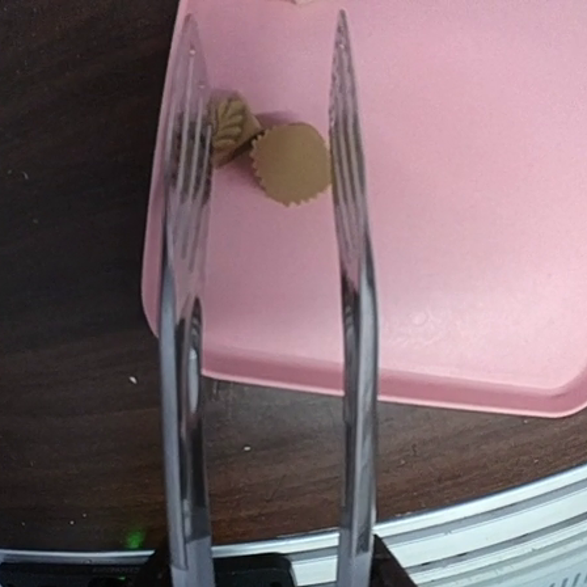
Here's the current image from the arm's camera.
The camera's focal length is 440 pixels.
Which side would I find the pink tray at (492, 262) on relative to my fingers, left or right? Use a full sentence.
Horizontally, the pink tray at (492, 262) is offset from the gripper to the right.
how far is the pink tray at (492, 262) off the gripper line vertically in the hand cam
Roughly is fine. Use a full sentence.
In the gripper frame, the vertical correction needed to align with the pink tray at (492, 262) is 4 centimeters up.
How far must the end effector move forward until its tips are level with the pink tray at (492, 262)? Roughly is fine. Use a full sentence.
To be level with the pink tray at (492, 262), the gripper must still advance 10 centimeters.
